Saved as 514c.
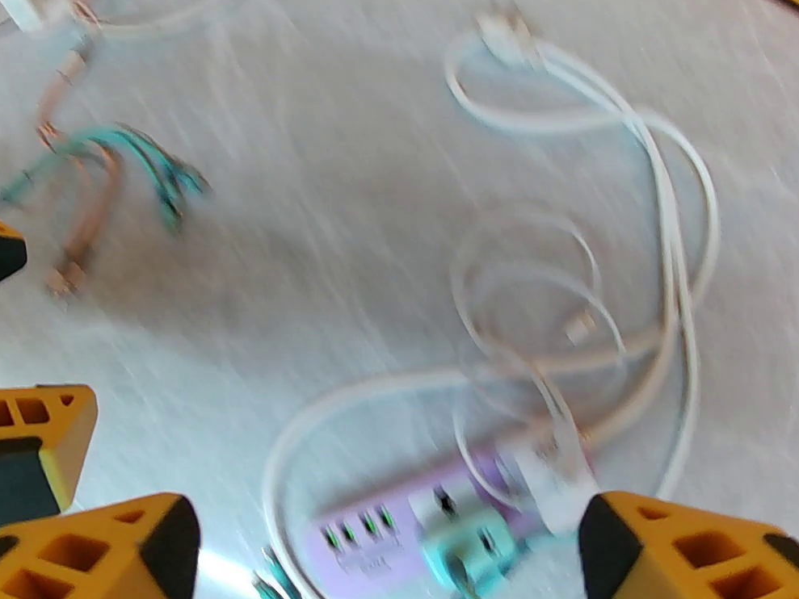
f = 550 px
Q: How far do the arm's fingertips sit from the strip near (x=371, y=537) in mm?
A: approximately 192 millimeters
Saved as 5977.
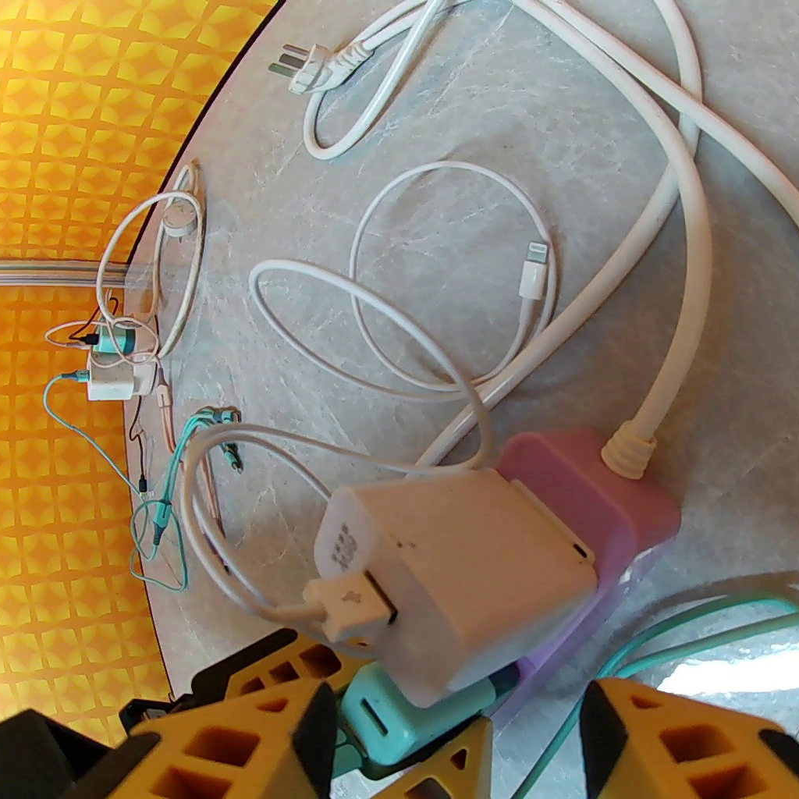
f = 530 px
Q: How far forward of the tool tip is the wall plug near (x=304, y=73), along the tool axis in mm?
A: approximately 245 millimeters
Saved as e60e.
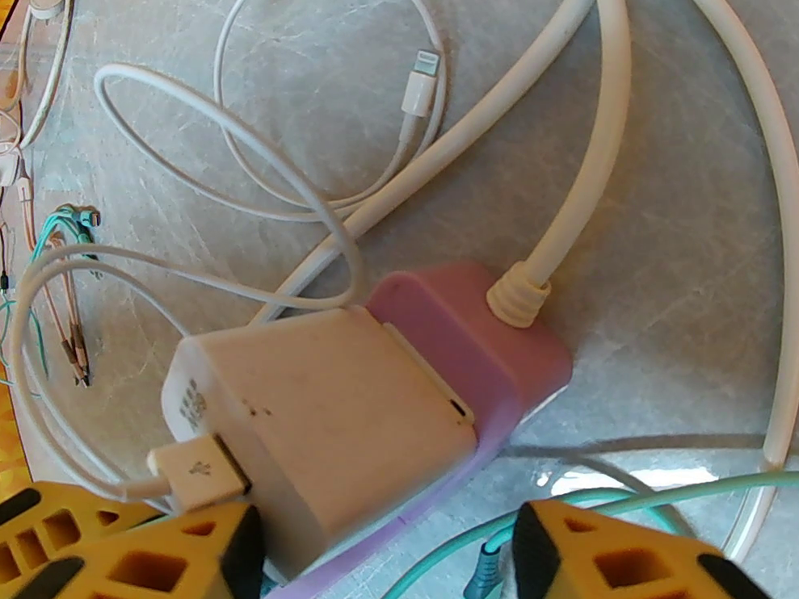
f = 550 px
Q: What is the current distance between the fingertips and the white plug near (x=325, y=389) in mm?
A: approximately 28 millimeters
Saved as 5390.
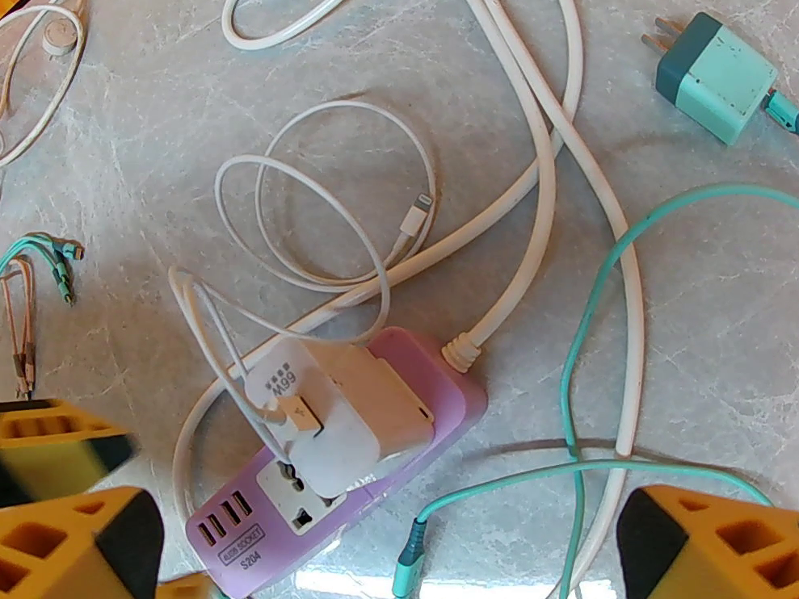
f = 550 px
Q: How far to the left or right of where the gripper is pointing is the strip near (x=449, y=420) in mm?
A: right 24 millimeters
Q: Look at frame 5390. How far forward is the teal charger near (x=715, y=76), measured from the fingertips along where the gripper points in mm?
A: approximately 129 millimeters
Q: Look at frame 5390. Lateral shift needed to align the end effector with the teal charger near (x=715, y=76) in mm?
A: right 132 millimeters
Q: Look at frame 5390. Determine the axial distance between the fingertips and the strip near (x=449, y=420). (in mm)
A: approximately 83 millimeters
